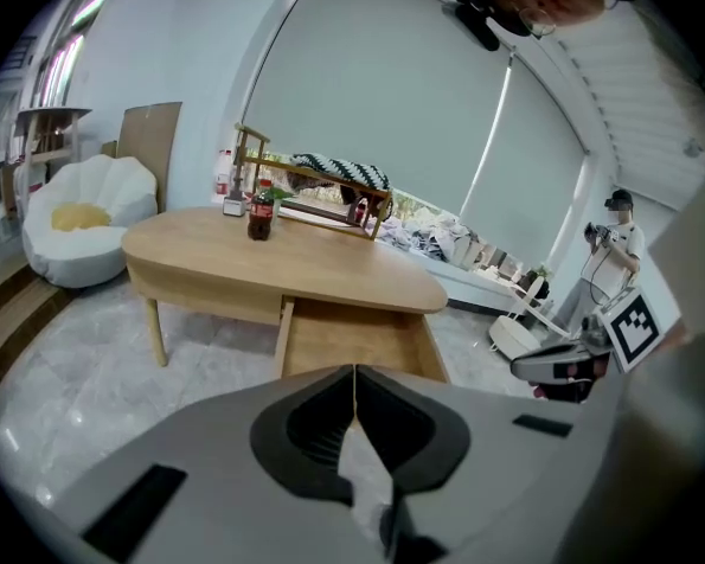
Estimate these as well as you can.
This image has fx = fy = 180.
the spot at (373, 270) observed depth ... 0.519m
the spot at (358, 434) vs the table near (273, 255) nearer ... the table near (273, 255)
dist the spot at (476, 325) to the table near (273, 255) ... 1.753m
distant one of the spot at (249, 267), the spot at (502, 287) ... the spot at (502, 287)
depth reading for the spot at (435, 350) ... 0.382m
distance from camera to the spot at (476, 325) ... 1.439m
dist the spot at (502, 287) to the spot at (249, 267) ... 2.117m
